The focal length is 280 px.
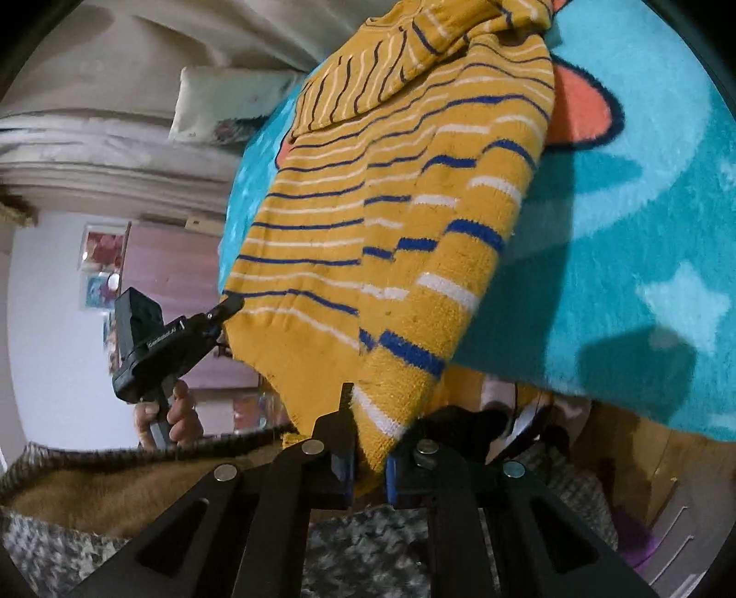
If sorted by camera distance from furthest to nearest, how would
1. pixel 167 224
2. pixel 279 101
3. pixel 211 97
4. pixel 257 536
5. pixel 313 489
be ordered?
pixel 167 224, pixel 279 101, pixel 211 97, pixel 313 489, pixel 257 536

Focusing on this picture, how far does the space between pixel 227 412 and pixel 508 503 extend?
2130 mm

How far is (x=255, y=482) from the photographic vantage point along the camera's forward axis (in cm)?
6.4

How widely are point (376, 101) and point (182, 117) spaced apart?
59.1 centimetres

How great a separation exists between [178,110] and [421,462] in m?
0.761

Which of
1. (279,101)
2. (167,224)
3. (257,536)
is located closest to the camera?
(257,536)

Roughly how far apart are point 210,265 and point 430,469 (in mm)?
1953

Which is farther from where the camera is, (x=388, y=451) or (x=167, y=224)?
(x=167, y=224)

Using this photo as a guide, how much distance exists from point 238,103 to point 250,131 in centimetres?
13.2

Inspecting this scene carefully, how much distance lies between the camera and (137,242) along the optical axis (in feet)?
4.376

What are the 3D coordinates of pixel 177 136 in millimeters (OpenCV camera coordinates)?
(-520, -502, 545)

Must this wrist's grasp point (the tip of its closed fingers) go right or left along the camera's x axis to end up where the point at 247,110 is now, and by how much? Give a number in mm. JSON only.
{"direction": "left", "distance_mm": 292}

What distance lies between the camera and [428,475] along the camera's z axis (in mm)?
67

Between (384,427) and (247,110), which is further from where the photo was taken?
(247,110)

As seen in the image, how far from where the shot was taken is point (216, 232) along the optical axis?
1.661 metres

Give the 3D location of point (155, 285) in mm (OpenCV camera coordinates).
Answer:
(-1318, -198, 1440)

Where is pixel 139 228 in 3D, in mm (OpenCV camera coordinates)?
(-1435, -564, 1332)

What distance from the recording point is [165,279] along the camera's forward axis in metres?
1.483

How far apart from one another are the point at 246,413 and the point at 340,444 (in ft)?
6.720

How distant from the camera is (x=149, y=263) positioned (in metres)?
1.400

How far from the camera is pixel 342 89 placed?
0.226 m

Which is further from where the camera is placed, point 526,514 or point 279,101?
point 279,101

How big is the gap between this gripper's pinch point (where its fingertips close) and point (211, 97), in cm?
70.5

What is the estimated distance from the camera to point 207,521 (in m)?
0.046

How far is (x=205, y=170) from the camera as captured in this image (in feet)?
3.143

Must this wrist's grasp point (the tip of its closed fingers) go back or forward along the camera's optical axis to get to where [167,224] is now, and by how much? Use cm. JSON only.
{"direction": "forward", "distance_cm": 133.0}

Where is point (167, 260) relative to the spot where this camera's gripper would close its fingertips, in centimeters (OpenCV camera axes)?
(-126.2, -40.2, 135.0)
